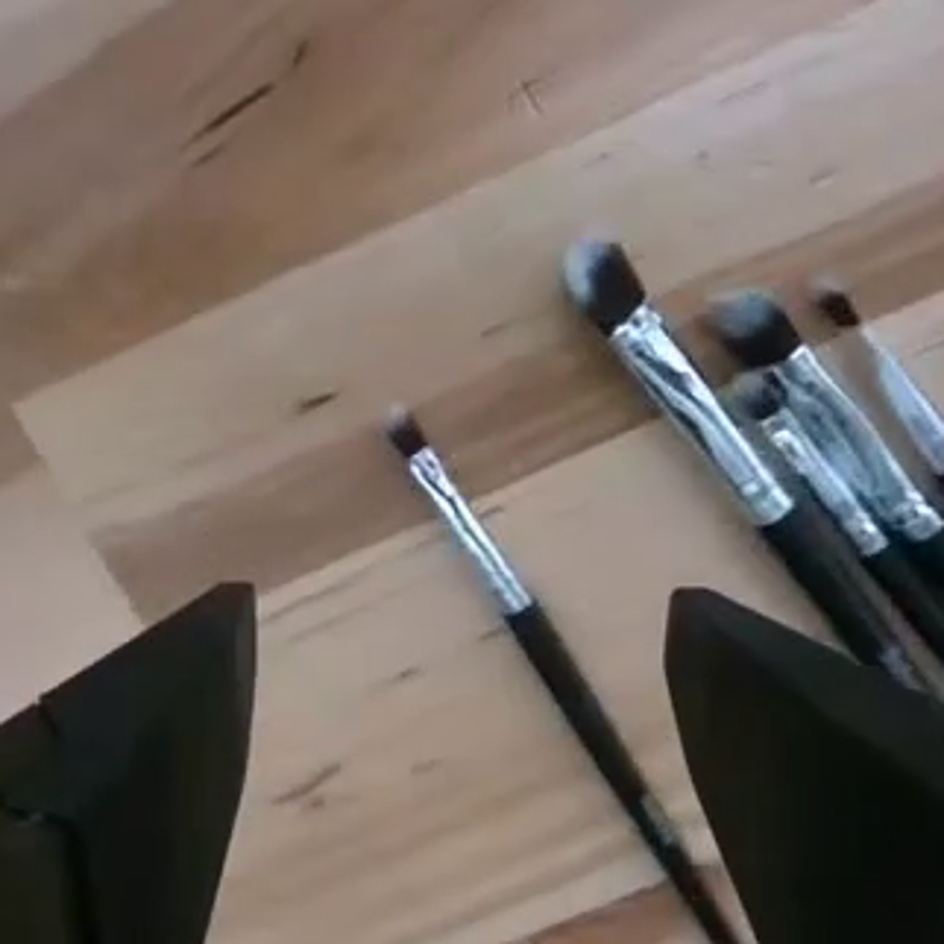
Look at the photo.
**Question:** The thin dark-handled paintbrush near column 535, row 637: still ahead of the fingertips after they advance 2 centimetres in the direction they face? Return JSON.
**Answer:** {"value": true}

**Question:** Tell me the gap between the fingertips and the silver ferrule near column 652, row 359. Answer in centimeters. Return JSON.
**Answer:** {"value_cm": 6.0}

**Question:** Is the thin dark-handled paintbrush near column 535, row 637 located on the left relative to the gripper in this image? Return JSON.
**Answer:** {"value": false}

